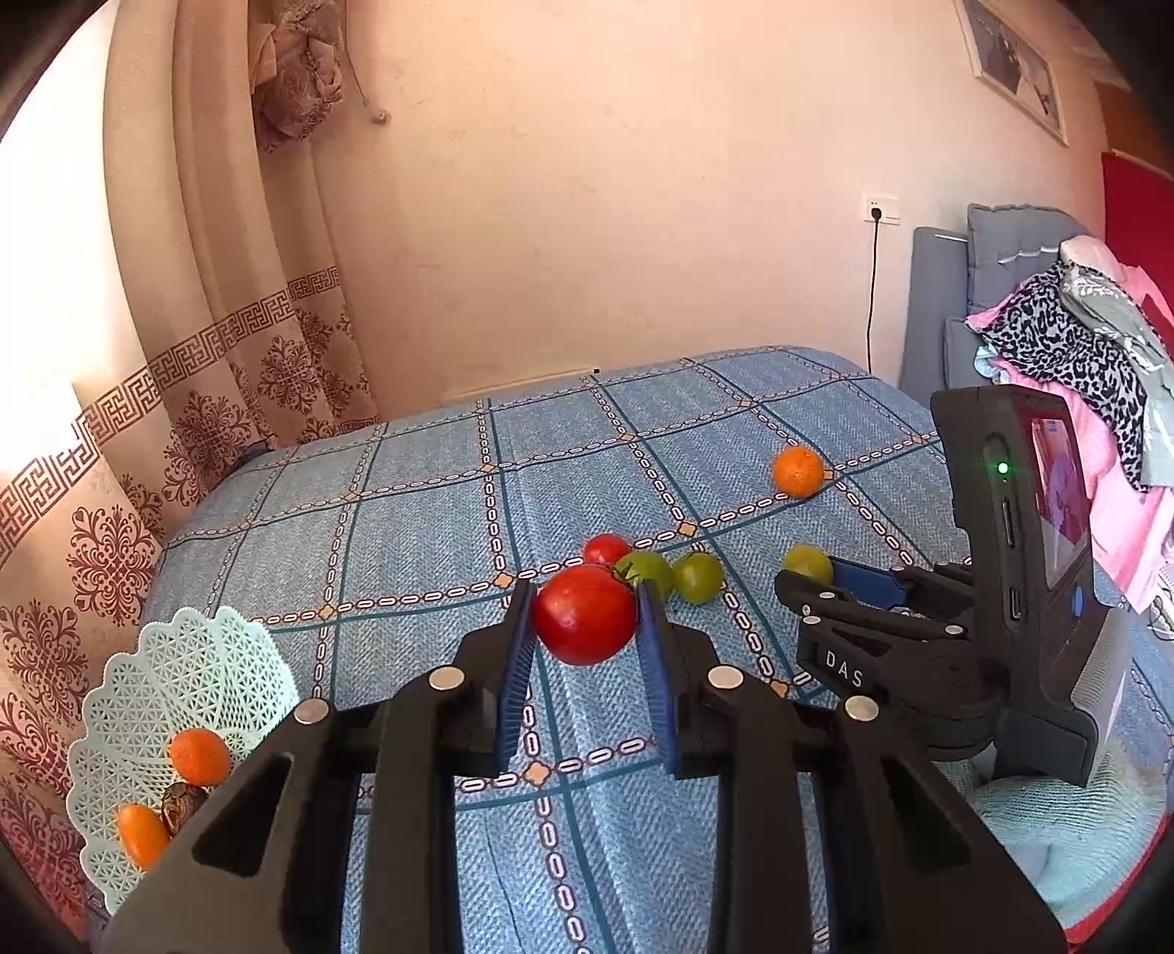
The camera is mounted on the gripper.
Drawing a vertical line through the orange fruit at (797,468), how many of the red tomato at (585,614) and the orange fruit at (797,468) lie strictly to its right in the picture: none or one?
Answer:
none
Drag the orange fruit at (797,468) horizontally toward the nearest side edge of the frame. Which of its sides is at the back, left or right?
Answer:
left
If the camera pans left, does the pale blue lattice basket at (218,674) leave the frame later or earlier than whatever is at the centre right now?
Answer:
later
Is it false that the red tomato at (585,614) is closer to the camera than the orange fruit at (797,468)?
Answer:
no
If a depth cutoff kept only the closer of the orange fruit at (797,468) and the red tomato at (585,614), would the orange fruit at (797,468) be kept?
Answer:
no
